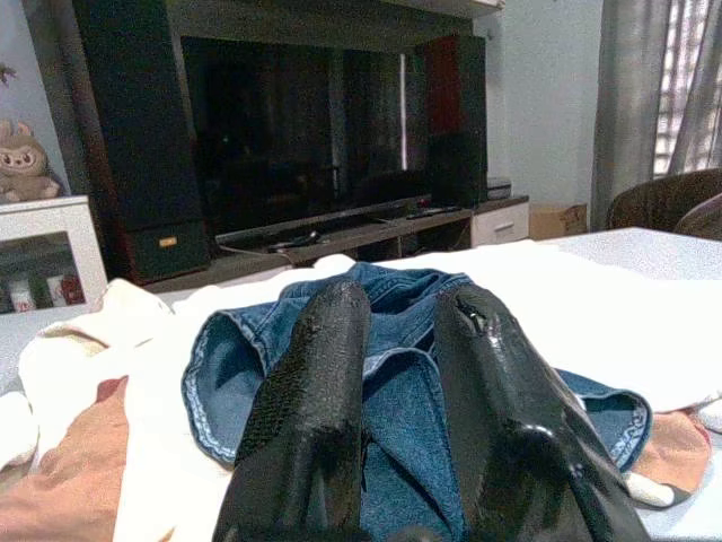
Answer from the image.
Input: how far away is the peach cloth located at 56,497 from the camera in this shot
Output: 23.9 cm, roughly.
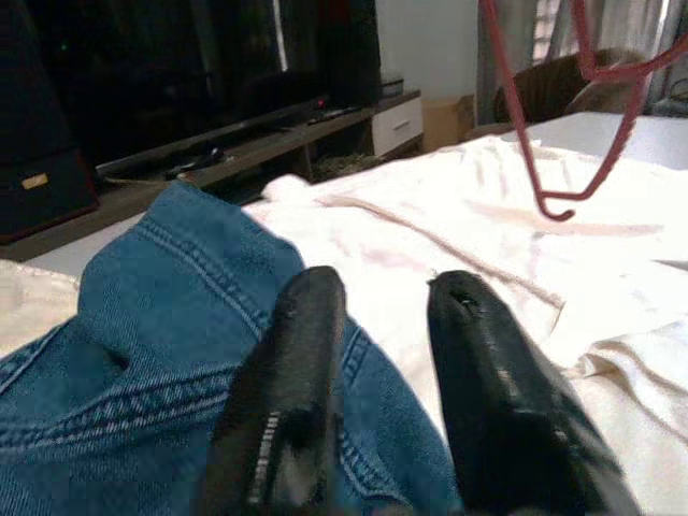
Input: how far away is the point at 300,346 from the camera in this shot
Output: 6.8 cm, roughly.
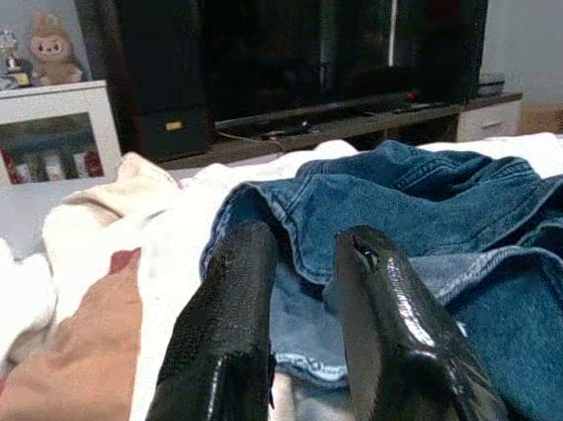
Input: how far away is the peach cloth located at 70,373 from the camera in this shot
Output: 19.2 cm, roughly.
